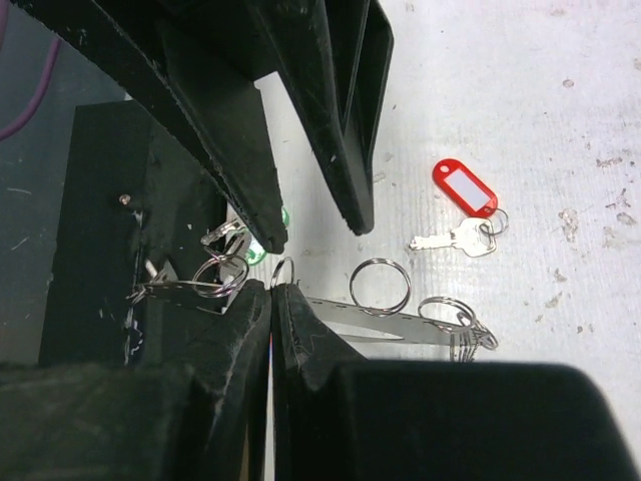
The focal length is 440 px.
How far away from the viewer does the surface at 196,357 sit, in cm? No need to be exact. approximately 8cm
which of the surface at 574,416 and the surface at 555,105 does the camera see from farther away the surface at 555,105
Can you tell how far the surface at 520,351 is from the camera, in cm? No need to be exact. approximately 27cm
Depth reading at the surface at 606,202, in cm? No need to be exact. approximately 29cm
